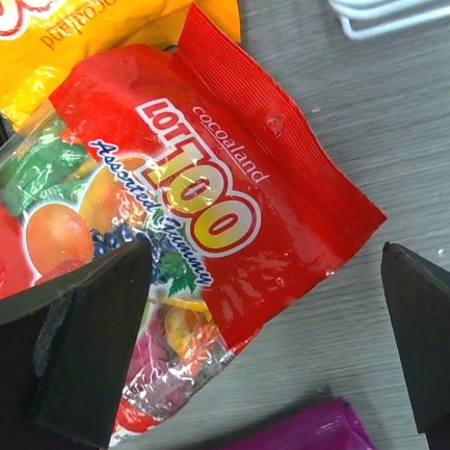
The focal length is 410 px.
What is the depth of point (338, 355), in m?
0.20
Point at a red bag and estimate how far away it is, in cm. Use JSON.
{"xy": [211, 168], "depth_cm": 16.1}
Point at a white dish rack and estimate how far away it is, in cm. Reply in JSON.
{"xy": [405, 3], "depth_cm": 19.1}
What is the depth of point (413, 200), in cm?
19.4
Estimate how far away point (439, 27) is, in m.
0.19
